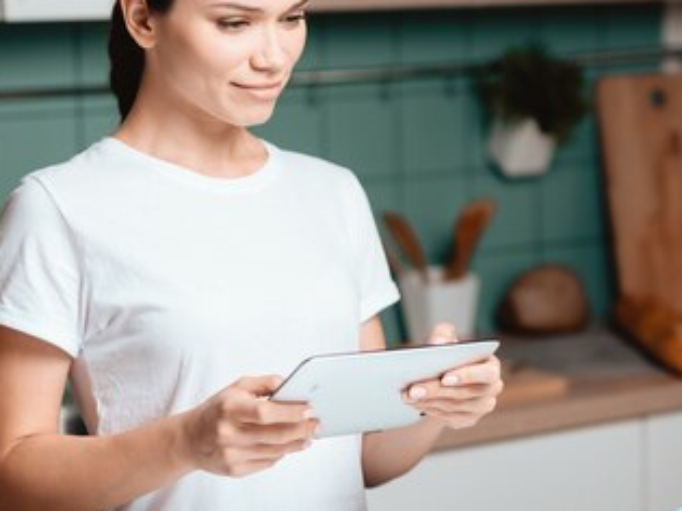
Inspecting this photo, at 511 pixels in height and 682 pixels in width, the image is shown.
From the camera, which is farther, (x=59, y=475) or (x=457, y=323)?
(x=457, y=323)

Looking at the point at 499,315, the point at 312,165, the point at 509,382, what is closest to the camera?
the point at 312,165

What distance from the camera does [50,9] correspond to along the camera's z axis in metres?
2.59

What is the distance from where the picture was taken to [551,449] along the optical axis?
9.25 ft

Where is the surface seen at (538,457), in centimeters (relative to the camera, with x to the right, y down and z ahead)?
(32, 33, 281)

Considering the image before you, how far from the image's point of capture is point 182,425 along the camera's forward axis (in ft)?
5.21

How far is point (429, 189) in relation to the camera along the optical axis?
131 inches

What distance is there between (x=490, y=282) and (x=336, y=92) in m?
0.51

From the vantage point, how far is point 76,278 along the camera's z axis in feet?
5.79

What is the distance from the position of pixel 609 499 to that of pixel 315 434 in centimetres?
145

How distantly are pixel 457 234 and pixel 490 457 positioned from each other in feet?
1.85

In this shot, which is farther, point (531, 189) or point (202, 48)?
point (531, 189)

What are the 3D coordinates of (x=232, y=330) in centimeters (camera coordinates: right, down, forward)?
(-11, 8, 178)

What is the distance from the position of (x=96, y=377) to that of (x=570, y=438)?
122 cm

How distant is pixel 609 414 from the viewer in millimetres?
2864

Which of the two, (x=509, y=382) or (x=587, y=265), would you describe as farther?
(x=587, y=265)

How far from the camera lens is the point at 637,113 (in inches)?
137

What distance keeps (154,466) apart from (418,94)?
5.77 ft

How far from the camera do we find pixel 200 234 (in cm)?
180

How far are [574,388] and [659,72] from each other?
35.6 inches

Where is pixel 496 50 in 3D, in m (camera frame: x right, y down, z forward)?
(0.30, -0.40, 3.37)

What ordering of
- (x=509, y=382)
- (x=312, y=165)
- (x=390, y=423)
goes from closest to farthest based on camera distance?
(x=390, y=423), (x=312, y=165), (x=509, y=382)

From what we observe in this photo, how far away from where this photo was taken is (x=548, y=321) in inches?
131
